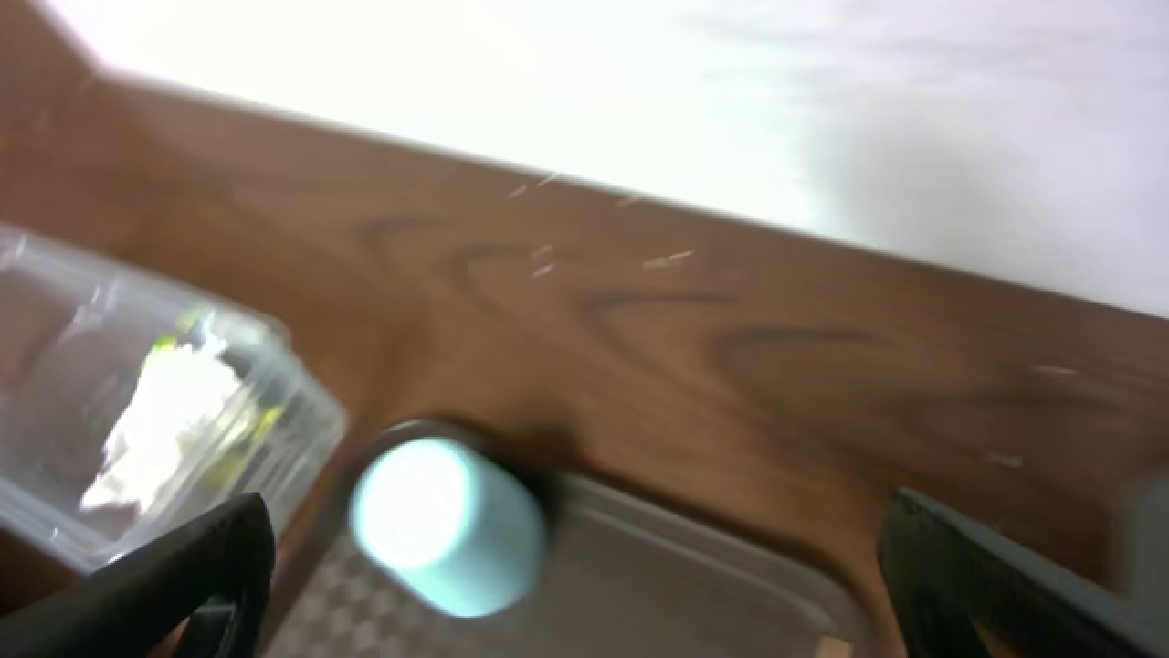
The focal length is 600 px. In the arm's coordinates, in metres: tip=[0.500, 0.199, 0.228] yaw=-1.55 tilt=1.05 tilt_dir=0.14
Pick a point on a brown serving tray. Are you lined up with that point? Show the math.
Brown serving tray: at (660, 587)
Where the gripper would land if lowered vertically: below the image
Error right in the image ≈ -0.003 m
Error up in the image ≈ 0.039 m
Image right, in the arm's axes = (cos(yaw), sin(yaw)) = (cos(-1.55), sin(-1.55)) = (0.021, -1.000)
Image up, in the arm's axes = (-sin(yaw), cos(yaw)) = (1.000, 0.021)
Move = error right × image right + error up × image up = -0.003 × (0.021, -1.000) + 0.039 × (1.000, 0.021) = (0.039, 0.004) m
Target = tip + move = (0.500, 0.199) + (0.039, 0.004) = (0.539, 0.203) m
Distance to move = √(0.039² + 0.004²) = 0.039 m
Lined up (within 0.02 m)? 0.039 ≥ 0.02, so no
